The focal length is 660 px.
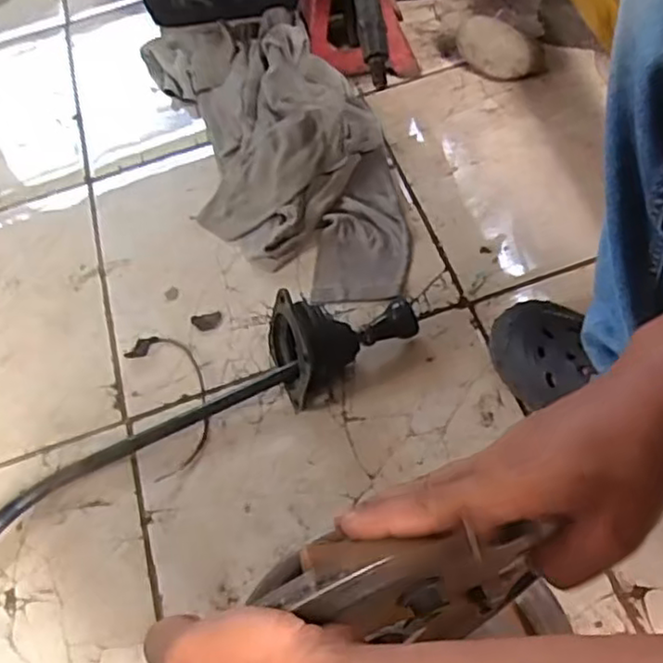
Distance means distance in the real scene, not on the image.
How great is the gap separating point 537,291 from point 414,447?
0.785ft

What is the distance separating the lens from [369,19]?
0.671 meters

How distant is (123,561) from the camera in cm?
65.5

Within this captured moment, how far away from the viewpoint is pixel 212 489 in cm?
68.4

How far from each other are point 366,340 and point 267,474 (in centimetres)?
17.6

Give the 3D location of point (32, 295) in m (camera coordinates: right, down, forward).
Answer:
(-0.357, -0.038, 0.865)

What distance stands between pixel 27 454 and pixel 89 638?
211mm

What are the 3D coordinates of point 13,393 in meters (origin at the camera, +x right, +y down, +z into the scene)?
(-0.345, 0.074, 0.775)

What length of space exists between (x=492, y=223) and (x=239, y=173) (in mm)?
332

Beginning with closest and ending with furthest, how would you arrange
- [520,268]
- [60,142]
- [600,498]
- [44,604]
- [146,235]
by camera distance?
1. [600,498]
2. [44,604]
3. [520,268]
4. [146,235]
5. [60,142]

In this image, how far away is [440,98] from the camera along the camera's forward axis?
0.947 metres

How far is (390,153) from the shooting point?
891 millimetres

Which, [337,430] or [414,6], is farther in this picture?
[414,6]

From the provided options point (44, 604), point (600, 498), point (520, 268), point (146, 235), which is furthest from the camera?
point (146, 235)

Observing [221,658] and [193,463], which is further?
[193,463]

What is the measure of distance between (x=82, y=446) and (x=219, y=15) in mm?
726

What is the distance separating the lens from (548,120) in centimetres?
89.0

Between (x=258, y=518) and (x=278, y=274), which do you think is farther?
(x=278, y=274)

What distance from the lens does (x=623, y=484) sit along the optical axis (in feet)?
0.855

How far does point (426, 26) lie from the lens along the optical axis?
3.380 feet

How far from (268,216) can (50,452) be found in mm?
374

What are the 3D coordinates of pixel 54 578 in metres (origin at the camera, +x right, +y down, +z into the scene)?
(-0.265, 0.244, 0.662)

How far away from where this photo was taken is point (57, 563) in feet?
2.198
